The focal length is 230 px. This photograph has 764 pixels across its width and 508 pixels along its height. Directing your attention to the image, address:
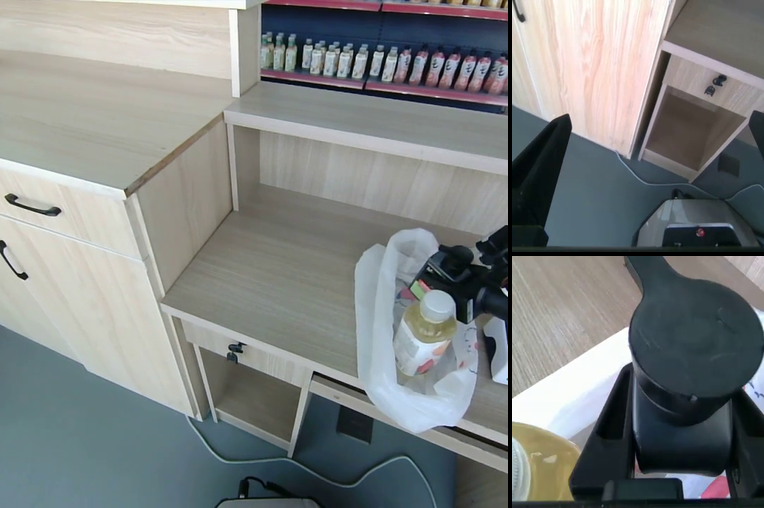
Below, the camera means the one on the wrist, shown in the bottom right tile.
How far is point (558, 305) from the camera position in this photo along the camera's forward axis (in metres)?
0.33

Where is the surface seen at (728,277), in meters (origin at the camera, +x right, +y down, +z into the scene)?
(0.169, -0.194, 0.410)

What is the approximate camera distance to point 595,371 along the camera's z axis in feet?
0.59

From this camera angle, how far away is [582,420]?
0.587ft

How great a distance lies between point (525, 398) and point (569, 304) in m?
0.21

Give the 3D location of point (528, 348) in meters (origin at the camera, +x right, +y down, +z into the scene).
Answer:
(-0.137, -0.042, 0.292)

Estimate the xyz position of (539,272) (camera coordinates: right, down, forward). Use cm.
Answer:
(-15.4, -17.1, 36.1)

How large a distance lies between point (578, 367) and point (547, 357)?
0.12 m

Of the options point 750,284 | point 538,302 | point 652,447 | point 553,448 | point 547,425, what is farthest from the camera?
point 750,284

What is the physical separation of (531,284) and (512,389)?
0.18 metres

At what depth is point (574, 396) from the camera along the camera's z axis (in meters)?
0.17

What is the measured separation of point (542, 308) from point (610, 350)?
0.19 meters

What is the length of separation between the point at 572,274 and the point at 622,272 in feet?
0.26

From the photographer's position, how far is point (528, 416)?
0.521ft

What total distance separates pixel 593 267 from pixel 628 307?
4.17 inches

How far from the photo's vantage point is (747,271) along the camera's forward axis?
1.300 feet

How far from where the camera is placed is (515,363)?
0.921ft

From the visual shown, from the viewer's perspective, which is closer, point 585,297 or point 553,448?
point 553,448

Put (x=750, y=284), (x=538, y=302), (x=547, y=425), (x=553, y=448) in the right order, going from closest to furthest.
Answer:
(x=553, y=448) < (x=547, y=425) < (x=538, y=302) < (x=750, y=284)

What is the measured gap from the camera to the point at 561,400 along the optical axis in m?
0.17

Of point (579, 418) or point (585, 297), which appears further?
point (585, 297)

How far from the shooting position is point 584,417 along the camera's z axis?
17.9 centimetres
